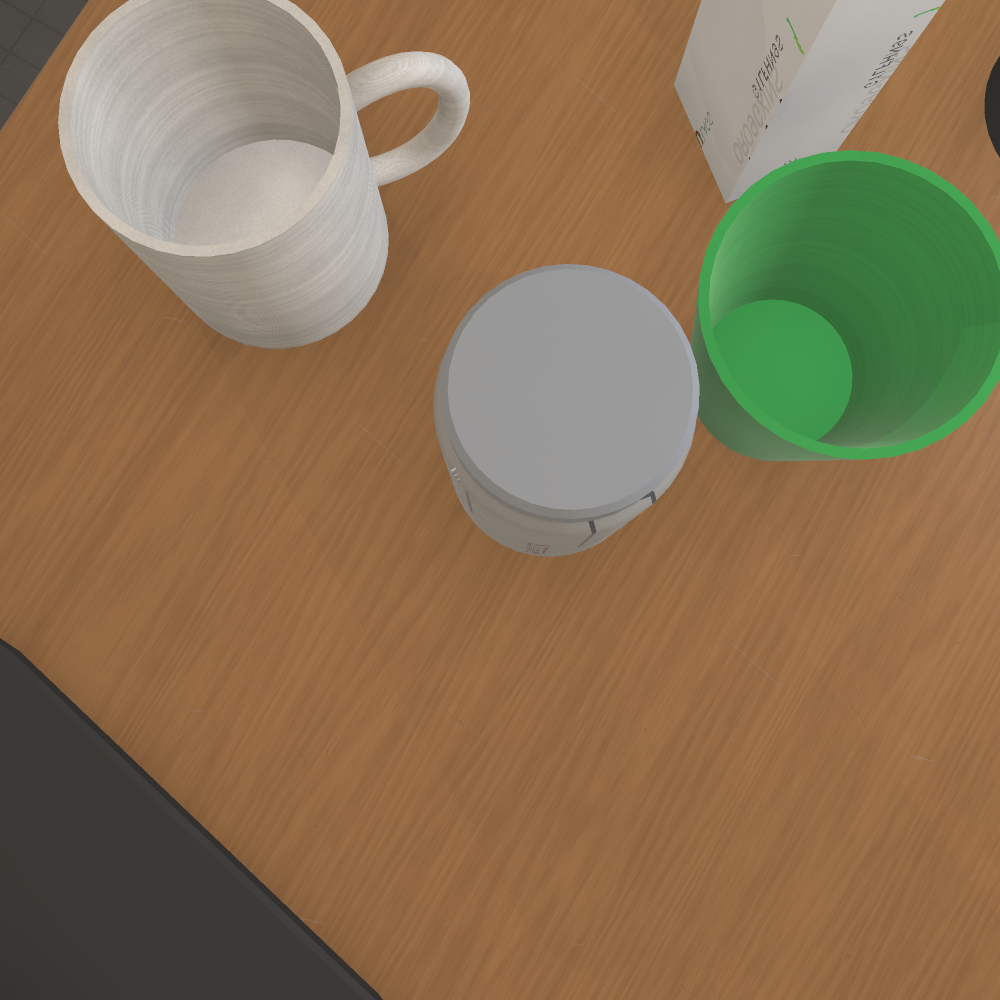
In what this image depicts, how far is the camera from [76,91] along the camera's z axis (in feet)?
0.933

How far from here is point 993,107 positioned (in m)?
0.376

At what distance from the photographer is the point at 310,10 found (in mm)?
387

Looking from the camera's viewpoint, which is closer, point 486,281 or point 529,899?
point 529,899

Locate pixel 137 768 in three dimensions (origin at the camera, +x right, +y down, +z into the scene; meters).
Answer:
(-0.123, 0.091, 0.350)

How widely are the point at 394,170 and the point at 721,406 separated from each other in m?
0.140

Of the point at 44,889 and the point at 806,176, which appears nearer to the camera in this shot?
the point at 806,176

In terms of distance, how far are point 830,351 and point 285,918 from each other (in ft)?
0.884

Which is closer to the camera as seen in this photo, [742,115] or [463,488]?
[463,488]

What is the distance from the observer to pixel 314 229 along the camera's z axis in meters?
0.290

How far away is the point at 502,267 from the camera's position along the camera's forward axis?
0.376 metres

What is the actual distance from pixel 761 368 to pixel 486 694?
150 mm

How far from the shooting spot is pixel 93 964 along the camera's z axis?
1.111ft

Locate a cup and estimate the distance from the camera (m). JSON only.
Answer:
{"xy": [846, 312], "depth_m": 0.358}

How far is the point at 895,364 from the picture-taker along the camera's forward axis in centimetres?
33.8

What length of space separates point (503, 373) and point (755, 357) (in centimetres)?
14.7

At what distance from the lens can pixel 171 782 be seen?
355 millimetres

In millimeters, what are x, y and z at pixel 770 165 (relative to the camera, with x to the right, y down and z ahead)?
(93, -115, 356)
